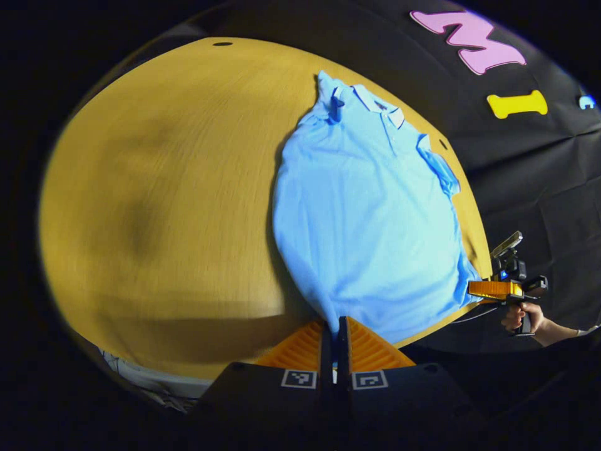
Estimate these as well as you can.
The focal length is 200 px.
Depth-wise, the spot at (508, 201) exceeds the spot at (389, 122) by 17.7 cm.
The spot at (379, 341) has a depth from the camera of 9.1 cm.
The spot at (369, 151) lies at roughly 25.9 cm from the camera.
Seen from the camera, of the spot at (411, 340) and the spot at (317, 369) the further one is the spot at (411, 340).
The vector from the spot at (369, 151) to the spot at (296, 184) has a length of 15.1 cm.
Relative to the camera, the spot at (296, 184) sits at a depth of 17.7 cm.
